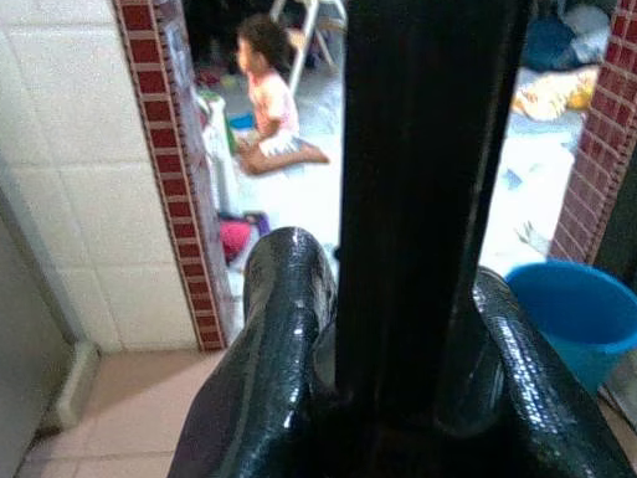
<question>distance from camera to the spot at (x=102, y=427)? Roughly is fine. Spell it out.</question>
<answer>one hundred seven centimetres</answer>
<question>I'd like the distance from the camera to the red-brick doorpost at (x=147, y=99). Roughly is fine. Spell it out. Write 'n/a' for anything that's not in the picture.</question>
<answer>ninety centimetres</answer>
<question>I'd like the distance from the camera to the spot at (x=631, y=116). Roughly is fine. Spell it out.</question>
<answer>ninety-eight centimetres</answer>
